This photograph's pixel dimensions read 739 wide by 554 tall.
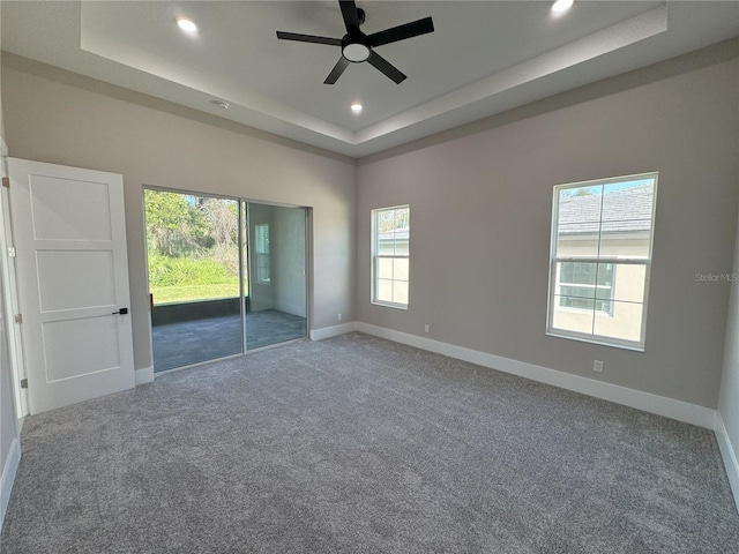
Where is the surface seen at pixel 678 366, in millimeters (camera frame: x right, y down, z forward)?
(2778, 805, 2738)

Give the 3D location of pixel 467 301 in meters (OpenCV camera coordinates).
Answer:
(1.34, 0.34, 4.17)

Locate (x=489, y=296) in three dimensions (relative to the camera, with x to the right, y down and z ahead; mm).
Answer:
(1546, 247, 3939)

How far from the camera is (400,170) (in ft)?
16.0

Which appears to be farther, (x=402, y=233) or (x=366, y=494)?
(x=402, y=233)

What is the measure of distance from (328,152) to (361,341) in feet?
10.5

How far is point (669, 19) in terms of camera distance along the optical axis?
7.36 ft

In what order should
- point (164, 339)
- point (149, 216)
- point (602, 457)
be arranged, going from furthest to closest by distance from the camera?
point (164, 339), point (149, 216), point (602, 457)

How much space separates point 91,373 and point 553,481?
164 inches

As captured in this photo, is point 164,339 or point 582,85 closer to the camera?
point 582,85

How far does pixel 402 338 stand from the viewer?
16.4 ft

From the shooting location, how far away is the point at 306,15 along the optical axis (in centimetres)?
246

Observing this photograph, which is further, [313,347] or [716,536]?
[313,347]

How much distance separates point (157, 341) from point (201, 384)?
1.38 meters

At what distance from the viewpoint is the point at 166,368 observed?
12.4 feet

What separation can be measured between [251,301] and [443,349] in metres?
3.03

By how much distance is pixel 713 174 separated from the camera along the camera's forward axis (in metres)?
2.54

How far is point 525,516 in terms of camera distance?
1746 millimetres

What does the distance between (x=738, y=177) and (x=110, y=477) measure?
5170 millimetres

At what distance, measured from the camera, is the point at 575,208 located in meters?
3.31

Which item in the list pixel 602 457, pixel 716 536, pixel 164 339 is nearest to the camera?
pixel 716 536

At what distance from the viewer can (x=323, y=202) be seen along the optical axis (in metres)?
5.12

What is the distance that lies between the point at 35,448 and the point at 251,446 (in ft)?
5.30
